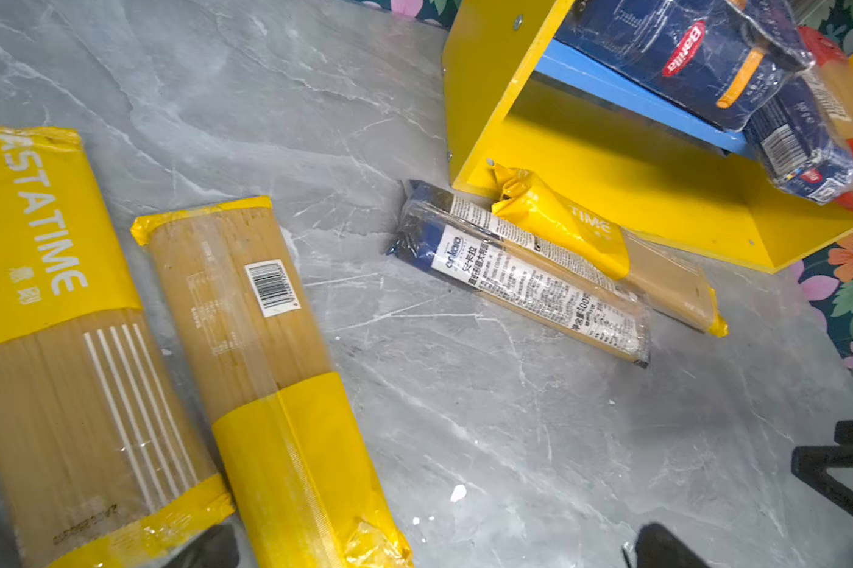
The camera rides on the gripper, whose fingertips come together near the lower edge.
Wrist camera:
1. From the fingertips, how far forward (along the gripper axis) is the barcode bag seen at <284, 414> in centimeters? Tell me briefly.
Looks like 13.0 cm.
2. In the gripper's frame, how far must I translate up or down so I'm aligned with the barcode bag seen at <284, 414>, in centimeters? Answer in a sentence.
You'd move 6.9 cm down.
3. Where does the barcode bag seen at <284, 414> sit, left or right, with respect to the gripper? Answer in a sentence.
For the barcode bag seen at <284, 414>, it's left.
